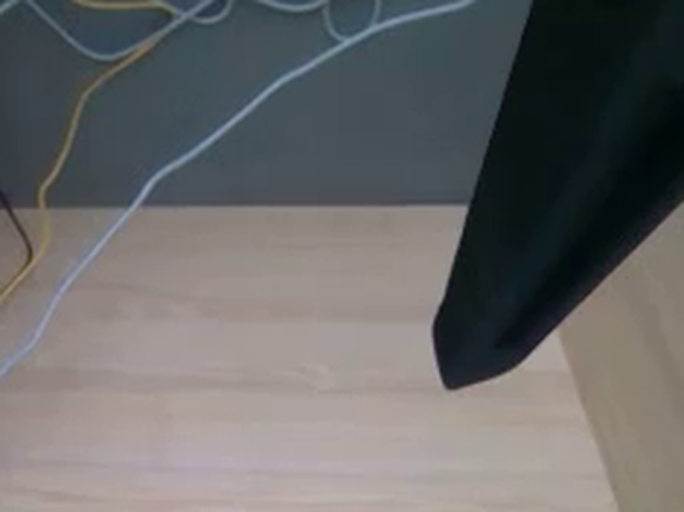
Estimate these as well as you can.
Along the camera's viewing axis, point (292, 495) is 90.8 cm out.
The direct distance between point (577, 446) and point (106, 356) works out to 46.8 cm.
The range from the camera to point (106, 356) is 101.1 cm.
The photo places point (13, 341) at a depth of 101.0 cm.
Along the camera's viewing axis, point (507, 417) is 100.4 cm out.
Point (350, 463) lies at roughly 94.3 cm from the camera.
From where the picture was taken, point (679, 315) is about 84.1 cm away.
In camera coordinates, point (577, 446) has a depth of 98.6 cm.
